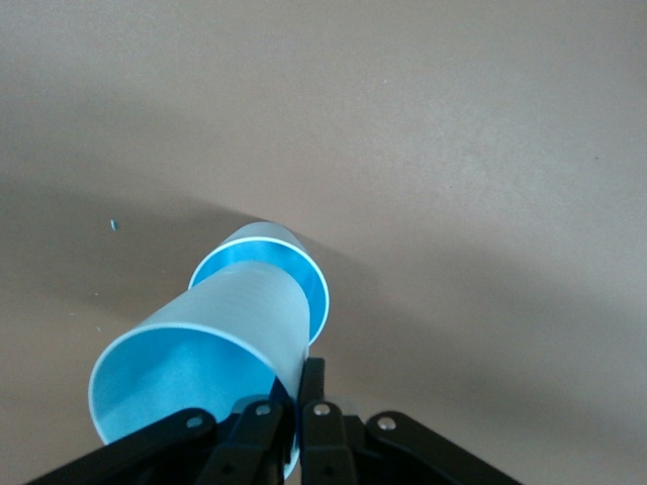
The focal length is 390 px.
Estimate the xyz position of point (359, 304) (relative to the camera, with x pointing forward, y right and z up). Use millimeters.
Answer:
(309, 26, -46)

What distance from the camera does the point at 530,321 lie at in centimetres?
33.2

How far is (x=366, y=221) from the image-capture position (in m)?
0.291

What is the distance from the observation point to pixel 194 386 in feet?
0.609

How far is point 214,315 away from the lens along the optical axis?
0.430ft

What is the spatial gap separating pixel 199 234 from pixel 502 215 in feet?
0.750

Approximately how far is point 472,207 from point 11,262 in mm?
334

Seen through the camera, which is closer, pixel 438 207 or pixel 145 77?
pixel 145 77

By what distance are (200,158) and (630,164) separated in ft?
1.061

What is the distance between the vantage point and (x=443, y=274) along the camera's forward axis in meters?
0.310

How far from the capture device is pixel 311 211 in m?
0.284

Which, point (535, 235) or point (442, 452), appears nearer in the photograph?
point (442, 452)

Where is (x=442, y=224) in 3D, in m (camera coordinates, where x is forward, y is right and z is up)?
(0.298, 0.088, 0.017)

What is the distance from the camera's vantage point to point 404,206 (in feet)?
0.954

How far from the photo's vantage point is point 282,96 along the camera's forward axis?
260mm

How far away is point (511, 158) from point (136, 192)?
0.883 feet

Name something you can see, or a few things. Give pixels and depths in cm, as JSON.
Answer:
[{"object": "held cup", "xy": [191, 375], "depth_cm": 18.9}, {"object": "standing cup", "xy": [310, 279], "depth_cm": 28.5}]

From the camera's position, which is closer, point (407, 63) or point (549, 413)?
point (407, 63)
